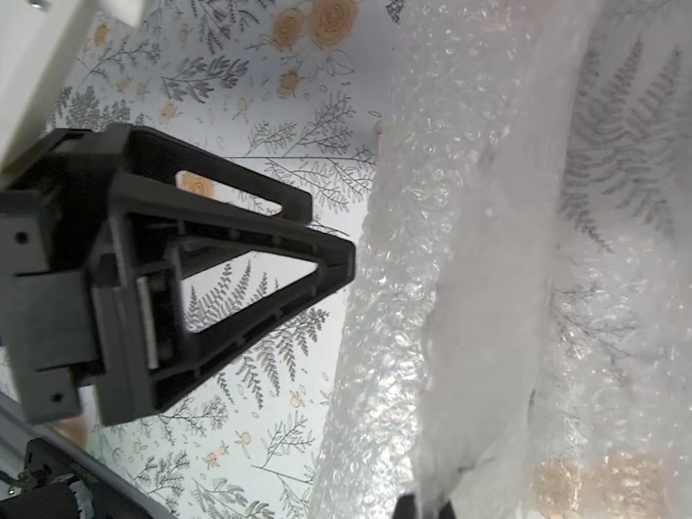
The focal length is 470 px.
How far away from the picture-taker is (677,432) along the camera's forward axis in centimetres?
19.7

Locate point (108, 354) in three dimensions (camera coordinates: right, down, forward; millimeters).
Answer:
(-64, 25, 142)

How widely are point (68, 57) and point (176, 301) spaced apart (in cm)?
7.4

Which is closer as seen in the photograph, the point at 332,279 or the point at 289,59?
the point at 332,279

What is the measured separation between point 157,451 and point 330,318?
0.211m

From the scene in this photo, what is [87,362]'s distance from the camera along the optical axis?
149 mm

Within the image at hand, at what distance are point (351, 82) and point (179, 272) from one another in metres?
0.208

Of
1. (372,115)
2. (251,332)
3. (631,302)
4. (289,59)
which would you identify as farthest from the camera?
(289,59)

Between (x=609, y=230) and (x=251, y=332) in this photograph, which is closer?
(x=251, y=332)

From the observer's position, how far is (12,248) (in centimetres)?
14.0

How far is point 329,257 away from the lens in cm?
17.6

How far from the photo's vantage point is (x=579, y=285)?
22.5 cm

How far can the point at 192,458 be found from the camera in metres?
0.398

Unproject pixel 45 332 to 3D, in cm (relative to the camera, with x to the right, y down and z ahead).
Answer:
(-8.1, 1.9, 14.3)

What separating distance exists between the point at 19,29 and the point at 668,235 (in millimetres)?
258

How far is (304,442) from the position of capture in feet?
1.079

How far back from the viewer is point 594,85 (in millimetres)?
222

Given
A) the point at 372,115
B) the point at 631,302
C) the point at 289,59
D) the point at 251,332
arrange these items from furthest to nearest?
the point at 289,59 → the point at 372,115 → the point at 631,302 → the point at 251,332

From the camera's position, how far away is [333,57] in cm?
32.4

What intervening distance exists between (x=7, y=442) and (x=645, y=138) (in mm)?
666

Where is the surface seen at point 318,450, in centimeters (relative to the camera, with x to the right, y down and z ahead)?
(-1.5, 11.9, 32.0)

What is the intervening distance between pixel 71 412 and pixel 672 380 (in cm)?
23.6

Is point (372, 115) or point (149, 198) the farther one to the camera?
point (372, 115)
